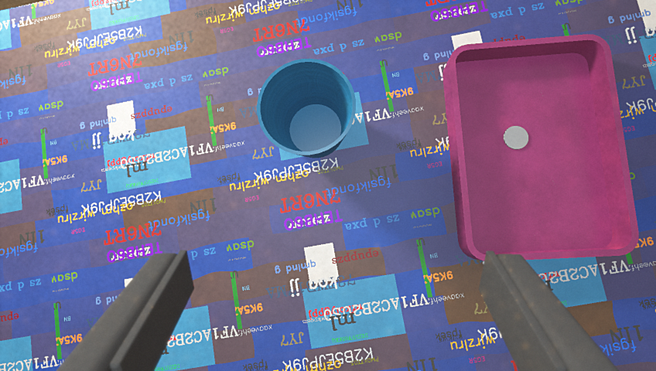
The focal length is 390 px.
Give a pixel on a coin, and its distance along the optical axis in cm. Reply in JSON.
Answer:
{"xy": [515, 137], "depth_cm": 38.9}

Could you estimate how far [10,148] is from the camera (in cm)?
43.6

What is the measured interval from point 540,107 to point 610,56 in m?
0.073

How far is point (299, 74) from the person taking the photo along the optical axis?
35.6 cm

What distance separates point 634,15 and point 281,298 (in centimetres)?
46.4

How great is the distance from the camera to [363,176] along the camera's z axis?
40.1cm

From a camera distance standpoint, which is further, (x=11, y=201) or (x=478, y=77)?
(x=11, y=201)

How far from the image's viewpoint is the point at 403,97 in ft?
1.340

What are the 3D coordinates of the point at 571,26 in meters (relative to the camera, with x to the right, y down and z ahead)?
(0.253, -0.165, 0.404)

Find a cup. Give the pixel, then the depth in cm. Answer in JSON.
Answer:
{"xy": [306, 107], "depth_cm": 41.1}

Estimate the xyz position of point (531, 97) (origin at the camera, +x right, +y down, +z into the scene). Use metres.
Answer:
(0.207, -0.090, 0.395)

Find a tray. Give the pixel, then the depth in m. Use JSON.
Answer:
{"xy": [558, 157], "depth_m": 0.386}

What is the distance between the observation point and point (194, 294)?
0.399 m

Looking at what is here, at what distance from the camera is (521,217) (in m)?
0.381

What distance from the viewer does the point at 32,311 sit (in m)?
0.410

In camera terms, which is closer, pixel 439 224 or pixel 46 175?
pixel 439 224

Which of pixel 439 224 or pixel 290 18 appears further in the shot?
pixel 290 18

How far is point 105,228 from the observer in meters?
0.415

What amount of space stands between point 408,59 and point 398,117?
0.064m

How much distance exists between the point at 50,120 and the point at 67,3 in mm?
141
